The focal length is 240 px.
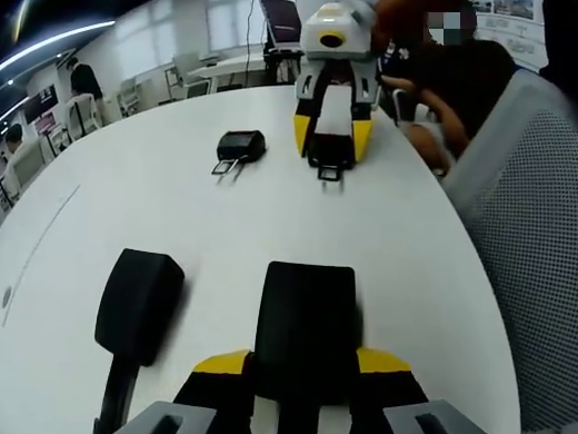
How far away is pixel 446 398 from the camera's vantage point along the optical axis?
0.263 ft

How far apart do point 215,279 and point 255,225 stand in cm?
5.7

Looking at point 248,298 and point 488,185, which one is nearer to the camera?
point 248,298

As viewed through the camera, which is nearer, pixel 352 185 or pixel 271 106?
pixel 352 185

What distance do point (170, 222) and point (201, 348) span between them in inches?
4.99

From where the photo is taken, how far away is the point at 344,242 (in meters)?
0.17

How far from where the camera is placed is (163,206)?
0.724ft

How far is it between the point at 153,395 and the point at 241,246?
0.13m

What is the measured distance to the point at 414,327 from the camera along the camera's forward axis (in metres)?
0.12

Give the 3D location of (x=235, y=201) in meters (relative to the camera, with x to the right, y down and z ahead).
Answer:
(-0.050, -0.014, 0.215)

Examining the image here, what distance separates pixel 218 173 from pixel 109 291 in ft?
0.53

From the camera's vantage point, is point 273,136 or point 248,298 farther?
point 273,136

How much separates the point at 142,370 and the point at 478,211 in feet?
1.05

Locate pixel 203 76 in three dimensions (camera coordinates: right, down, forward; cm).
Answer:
(-66.5, -110.7, 150.9)

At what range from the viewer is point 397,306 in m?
0.13

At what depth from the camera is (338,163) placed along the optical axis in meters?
0.24

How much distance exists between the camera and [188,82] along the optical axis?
1616mm

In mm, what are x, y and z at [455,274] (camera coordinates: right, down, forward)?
(125, 41, 141)

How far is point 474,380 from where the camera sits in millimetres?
83

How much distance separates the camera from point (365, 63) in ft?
0.75

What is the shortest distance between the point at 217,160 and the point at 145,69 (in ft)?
13.86

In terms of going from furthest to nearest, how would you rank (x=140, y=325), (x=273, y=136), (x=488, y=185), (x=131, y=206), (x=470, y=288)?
1. (x=273, y=136)
2. (x=131, y=206)
3. (x=488, y=185)
4. (x=470, y=288)
5. (x=140, y=325)

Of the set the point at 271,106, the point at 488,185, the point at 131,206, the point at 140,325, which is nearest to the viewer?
the point at 140,325
